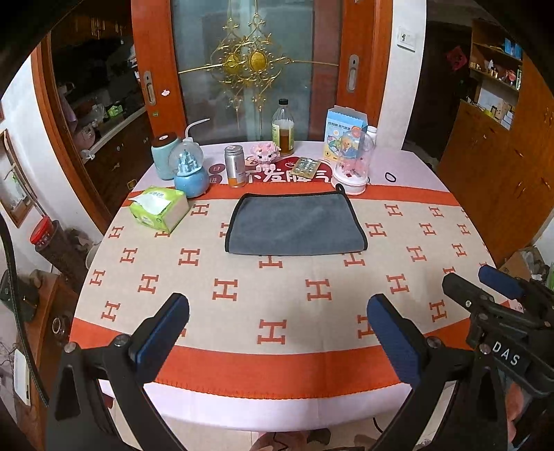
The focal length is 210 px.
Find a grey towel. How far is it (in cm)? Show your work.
Location: (294, 223)
Opposite edges: (228, 228), (356, 217)
Span in the image = √((356 − 228)² + (228 − 217)²) = 128 px
Physical span ≈ 29.5 cm
Depth = focal length × physical span ÷ span in the image = 210 × 29.5 ÷ 128 = 48.4 cm
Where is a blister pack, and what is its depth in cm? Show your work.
Location: (305, 167)
Opposite edges: (294, 165), (317, 170)
Span in the image = √((317 − 294)² + (170 − 165)²) = 24 px
Physical span ≈ 7.4 cm
Depth = focal length × physical span ÷ span in the image = 210 × 7.4 ÷ 24 = 64.8 cm
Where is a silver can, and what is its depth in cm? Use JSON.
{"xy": [235, 167], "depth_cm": 54.0}
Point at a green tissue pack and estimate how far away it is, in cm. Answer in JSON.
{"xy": [158, 208], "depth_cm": 44.3}
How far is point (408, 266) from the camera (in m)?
0.41
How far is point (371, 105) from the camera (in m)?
0.67
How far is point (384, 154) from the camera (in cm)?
75.4
